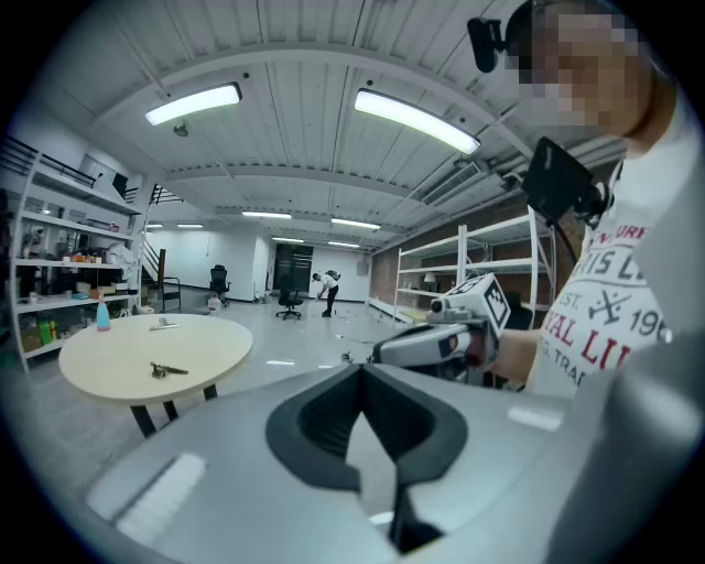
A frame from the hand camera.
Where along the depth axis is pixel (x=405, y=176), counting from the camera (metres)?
about 2.453 metres
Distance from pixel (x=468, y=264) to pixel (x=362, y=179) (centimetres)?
about 218.3 centimetres
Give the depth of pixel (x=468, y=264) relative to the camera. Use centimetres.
about 197.3 centimetres
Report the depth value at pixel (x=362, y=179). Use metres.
about 2.612 metres
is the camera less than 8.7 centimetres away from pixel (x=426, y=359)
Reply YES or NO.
NO
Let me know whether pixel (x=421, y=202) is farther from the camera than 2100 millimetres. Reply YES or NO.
YES
